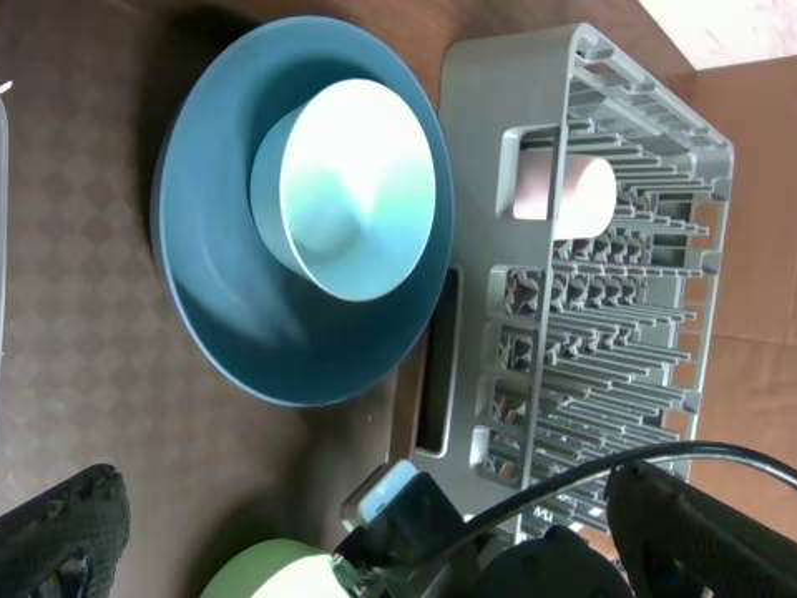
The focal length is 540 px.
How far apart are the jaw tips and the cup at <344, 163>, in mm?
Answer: 273
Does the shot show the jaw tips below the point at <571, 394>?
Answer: yes
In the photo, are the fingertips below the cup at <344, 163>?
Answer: yes
